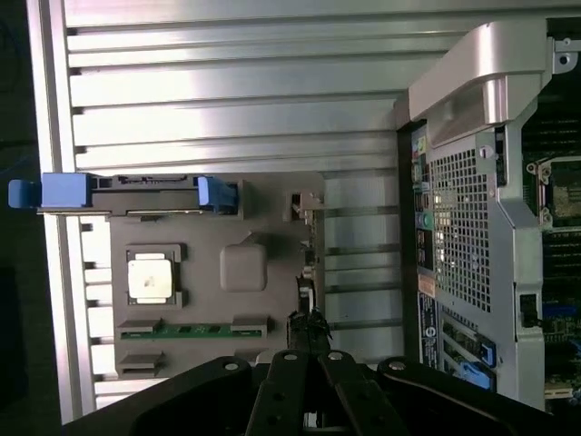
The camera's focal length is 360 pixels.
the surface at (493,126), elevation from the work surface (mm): 150
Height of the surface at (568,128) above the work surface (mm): 18
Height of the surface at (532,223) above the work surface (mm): 165
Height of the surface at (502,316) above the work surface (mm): 153
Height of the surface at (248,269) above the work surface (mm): 145
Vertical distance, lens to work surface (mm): 369
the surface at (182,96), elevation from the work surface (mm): 0
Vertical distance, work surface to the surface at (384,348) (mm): 0
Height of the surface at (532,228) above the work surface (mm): 167
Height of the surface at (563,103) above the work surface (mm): 20
